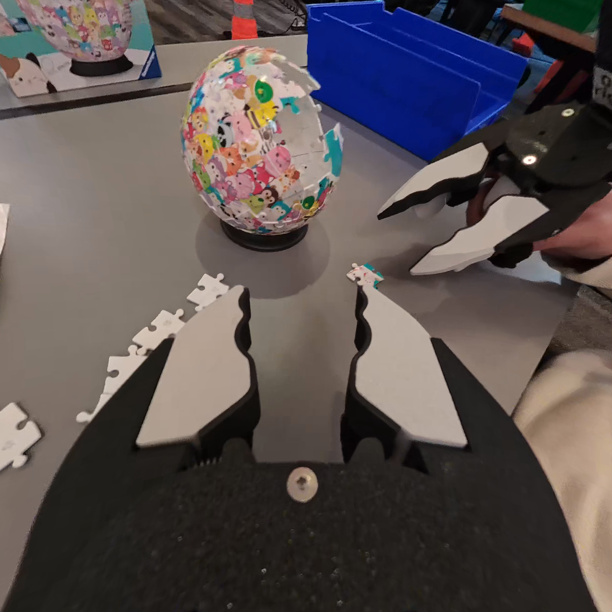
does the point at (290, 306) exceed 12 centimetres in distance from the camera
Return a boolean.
true
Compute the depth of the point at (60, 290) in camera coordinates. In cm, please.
about 20 centimetres
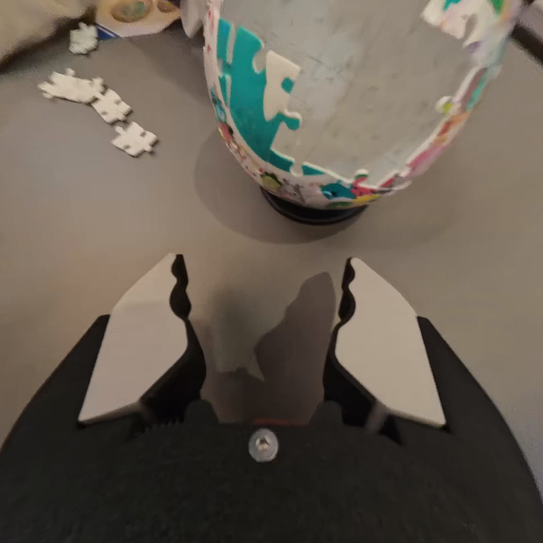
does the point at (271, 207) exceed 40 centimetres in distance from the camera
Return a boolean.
false
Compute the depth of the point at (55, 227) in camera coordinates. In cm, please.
about 18 centimetres
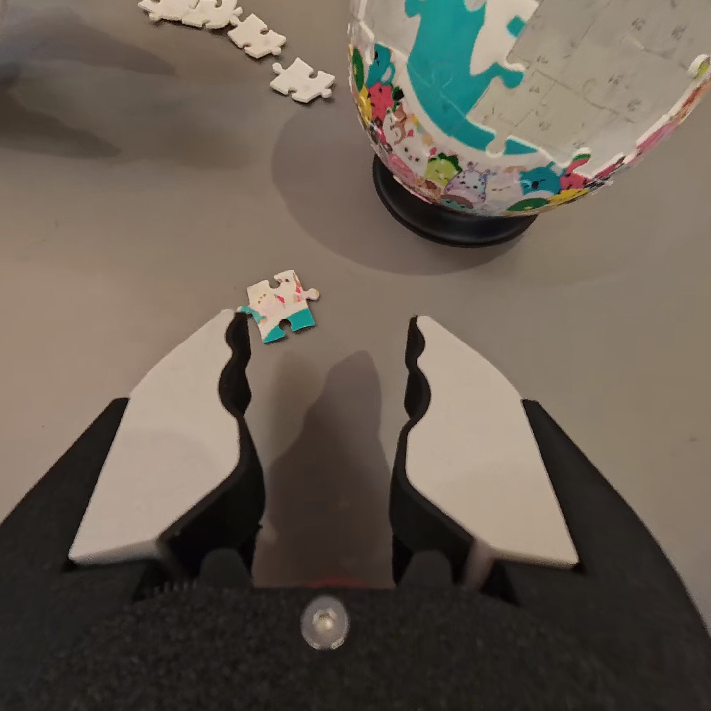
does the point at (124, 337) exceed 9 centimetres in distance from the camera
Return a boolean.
true
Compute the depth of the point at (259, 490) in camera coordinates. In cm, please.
about 8 centimetres
